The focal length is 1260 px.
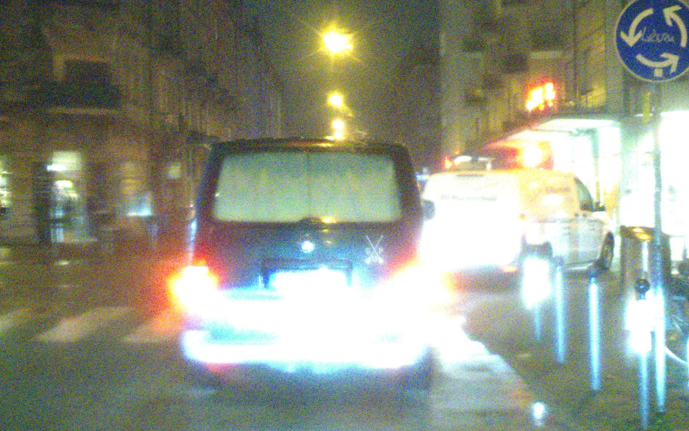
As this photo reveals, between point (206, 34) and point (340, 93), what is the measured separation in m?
64.8

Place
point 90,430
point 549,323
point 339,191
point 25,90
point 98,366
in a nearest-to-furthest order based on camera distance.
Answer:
point 90,430, point 339,191, point 98,366, point 549,323, point 25,90

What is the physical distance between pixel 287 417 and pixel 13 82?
117 ft

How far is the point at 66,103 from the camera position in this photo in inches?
1644

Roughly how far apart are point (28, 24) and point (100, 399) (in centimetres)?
3453

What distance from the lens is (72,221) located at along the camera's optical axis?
42023 mm

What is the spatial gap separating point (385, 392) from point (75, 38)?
35275mm

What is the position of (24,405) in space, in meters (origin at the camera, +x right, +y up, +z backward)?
(-2.35, -1.38, -9.26)

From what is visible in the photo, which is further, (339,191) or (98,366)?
(98,366)

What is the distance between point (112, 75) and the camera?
42774 millimetres

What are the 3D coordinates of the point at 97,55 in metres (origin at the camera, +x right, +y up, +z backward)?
(-8.33, 5.37, -42.50)

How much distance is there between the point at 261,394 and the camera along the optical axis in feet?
28.5

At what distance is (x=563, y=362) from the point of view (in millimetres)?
10892

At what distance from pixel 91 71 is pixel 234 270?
3507 cm

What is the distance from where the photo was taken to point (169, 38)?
5632 centimetres

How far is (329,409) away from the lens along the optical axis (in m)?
8.73

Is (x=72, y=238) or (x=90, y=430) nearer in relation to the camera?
(x=90, y=430)

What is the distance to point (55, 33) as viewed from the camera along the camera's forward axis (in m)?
42.0

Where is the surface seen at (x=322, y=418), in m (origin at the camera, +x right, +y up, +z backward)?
(-0.15, -1.38, -8.65)

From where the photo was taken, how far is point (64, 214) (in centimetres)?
4218

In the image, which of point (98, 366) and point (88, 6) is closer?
point (98, 366)

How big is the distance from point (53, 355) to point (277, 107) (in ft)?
14.3

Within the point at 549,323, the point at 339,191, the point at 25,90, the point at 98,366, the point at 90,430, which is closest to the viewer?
the point at 90,430
